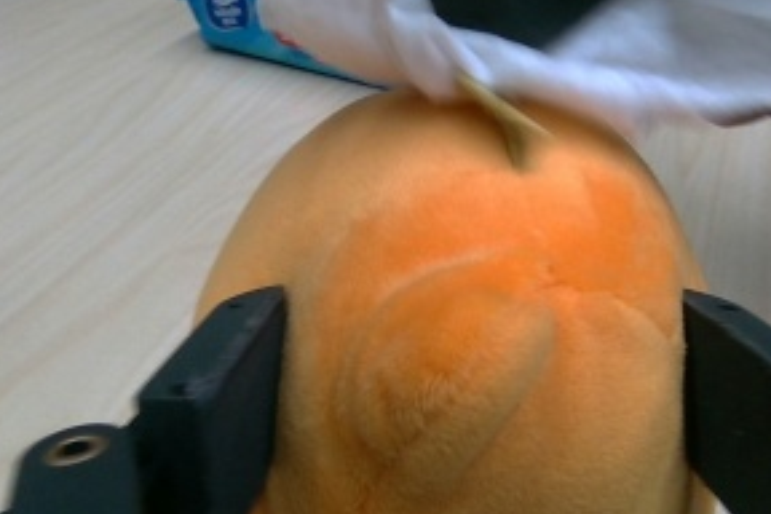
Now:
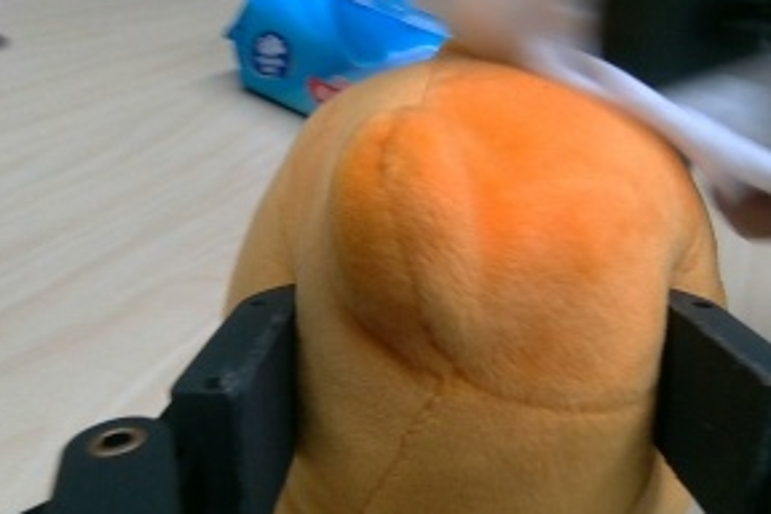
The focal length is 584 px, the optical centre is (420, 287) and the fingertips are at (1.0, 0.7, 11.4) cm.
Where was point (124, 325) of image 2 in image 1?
[129, 308]
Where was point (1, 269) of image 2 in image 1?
[4, 275]
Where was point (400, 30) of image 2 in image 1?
out of view
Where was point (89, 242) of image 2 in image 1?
[83, 233]
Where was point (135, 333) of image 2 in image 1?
[140, 314]
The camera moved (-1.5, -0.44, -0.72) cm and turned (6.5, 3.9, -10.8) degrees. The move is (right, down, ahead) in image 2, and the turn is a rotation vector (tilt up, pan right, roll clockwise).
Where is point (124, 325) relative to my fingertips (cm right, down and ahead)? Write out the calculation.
Same point in image 1: (129, 308)
Lens distortion: small
Without the rotation = (129, 308) rotated by (-6.5, -3.9, 10.8) degrees = (71, 315)
Shift in x = 71 - 124 = -53 px
Pixels from centre = 71 - 420 = -349 px
Depth = (focal length * move right - pixels from centre * move ahead) / shift = (584 * (-1.5) - (-349) * (-0.72)) / (-53) = (-876 - 251.28) / (-53) = -1127.28 / (-53) = 21.3 cm
Right of the camera = (x - centre x) * depth / focal length = (124 - 420) * 21.3 / 584 = -10.8 cm
Down from the camera = (y - centre y) * depth / focal length = (325 - 287) * 21.3 / 584 = 1.4 cm
From the fingertips = (right, down, depth) - fingertips = (-10.8, 1.4, 21.3) - (1.0, 0.7, 11.4) = (-11.8, 0.7, 9.9) cm
Between the fingers? no
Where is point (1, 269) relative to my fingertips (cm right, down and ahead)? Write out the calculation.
Same point in image 1: (4, 275)
Lens distortion: small
Without the rotation = (4, 275) rotated by (-6.5, -3.9, 10.8) degrees = (-53, 256)
Shift in x = -53 - 1 = -54 px
Pixels from centre = -53 - 420 = -473 px
Depth = (focal length * move right - pixels from centre * move ahead) / shift = (584 * (-1.5) - (-473) * (-0.72)) / (-54) = (-876 - 340.56) / (-54) = -1216.56 / (-54) = 22.5 cm
Right of the camera: about -16.3 cm
Down from the camera: about -0.7 cm
From the fingertips = (right, down, depth) - fingertips = (-16.3, -0.7, 22.5) - (1.0, 0.7, 11.4) = (-17.3, -1.4, 11.1) cm
Between the fingers? no
